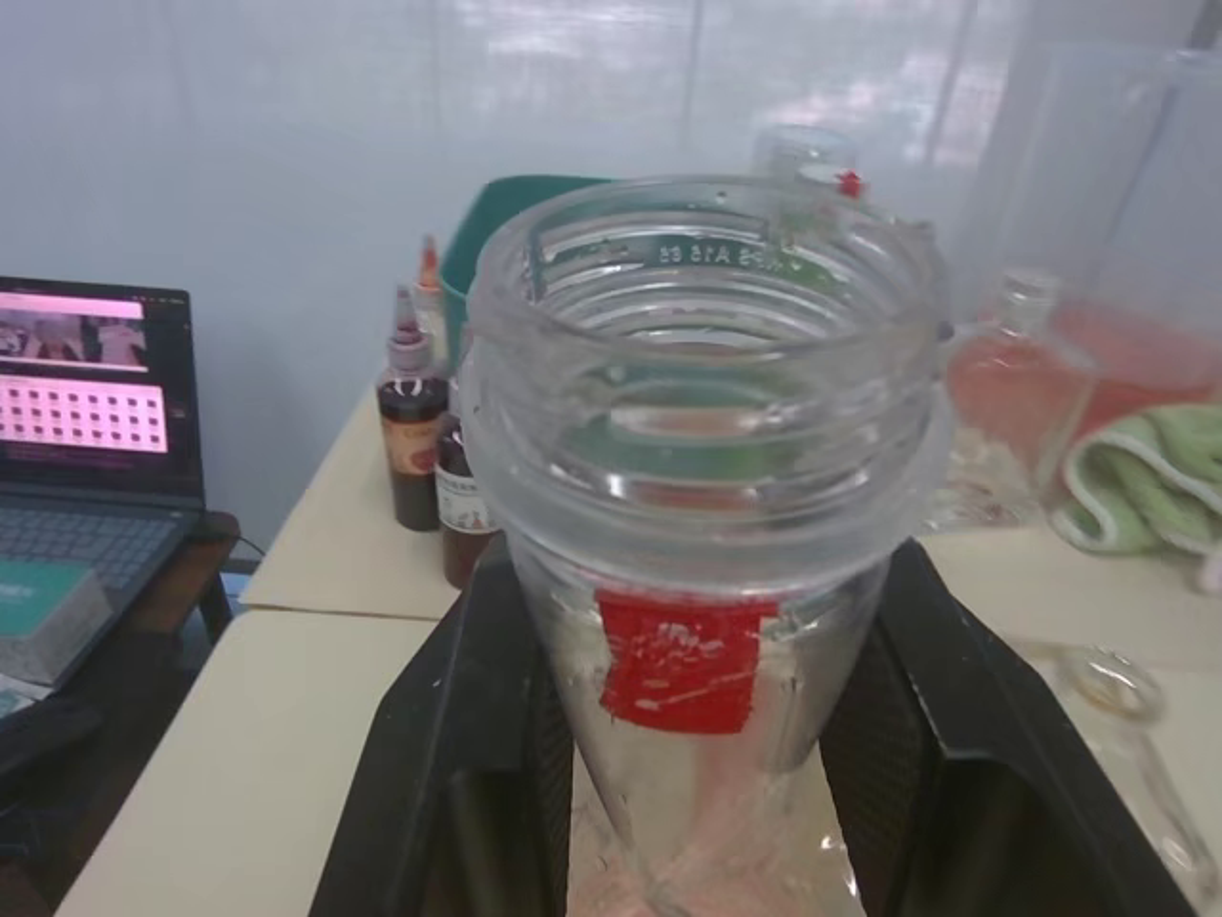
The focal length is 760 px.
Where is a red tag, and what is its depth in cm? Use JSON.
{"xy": [684, 660], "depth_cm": 5.9}
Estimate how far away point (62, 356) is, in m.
0.757
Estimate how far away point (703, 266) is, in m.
0.076
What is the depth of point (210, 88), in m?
0.737
